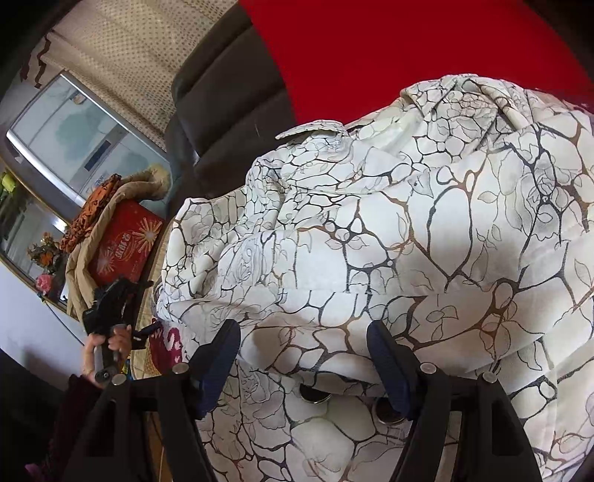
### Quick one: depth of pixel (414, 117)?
About 8 inches.

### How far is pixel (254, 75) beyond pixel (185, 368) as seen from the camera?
About 12 inches.

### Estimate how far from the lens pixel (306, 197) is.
About 9 inches.

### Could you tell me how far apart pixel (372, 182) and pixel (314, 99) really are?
About 10 inches.

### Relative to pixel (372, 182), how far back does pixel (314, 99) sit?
About 6 inches.

